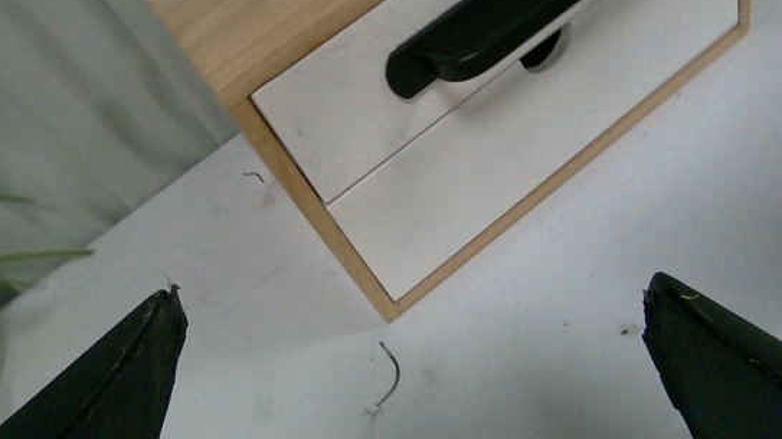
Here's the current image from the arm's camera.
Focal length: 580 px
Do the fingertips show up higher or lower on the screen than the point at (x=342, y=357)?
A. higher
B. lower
A
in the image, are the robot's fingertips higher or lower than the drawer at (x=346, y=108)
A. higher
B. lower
B
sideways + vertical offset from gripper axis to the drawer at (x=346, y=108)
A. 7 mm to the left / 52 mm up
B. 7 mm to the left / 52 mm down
B
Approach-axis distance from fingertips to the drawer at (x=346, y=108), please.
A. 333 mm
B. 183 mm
B
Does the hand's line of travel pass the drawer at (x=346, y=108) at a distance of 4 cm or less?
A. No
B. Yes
A
